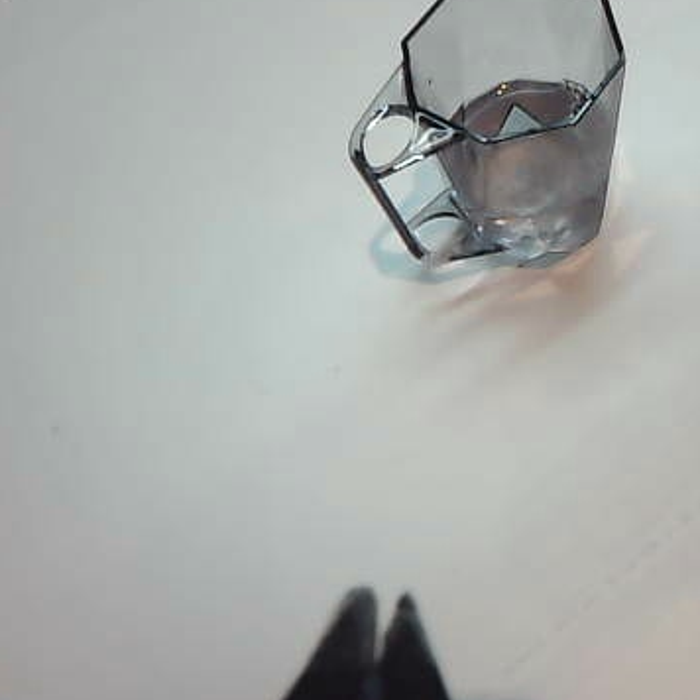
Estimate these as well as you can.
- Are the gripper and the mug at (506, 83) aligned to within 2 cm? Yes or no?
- No
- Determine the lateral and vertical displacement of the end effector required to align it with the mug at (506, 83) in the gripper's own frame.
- 0.022 m right and 0.034 m down.
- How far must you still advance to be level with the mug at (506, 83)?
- Roughly 0.306 m.
